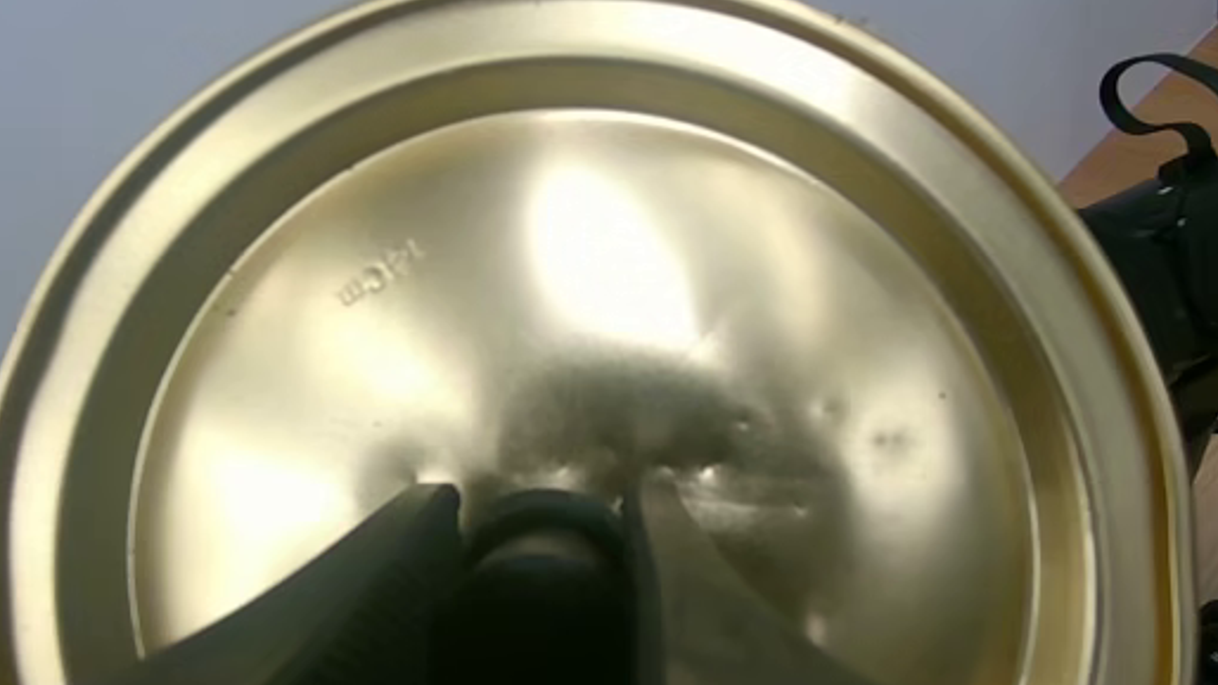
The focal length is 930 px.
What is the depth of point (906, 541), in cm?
13.1
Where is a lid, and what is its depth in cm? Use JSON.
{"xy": [562, 223], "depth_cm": 13.4}
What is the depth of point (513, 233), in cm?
13.4
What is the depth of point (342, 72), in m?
0.13
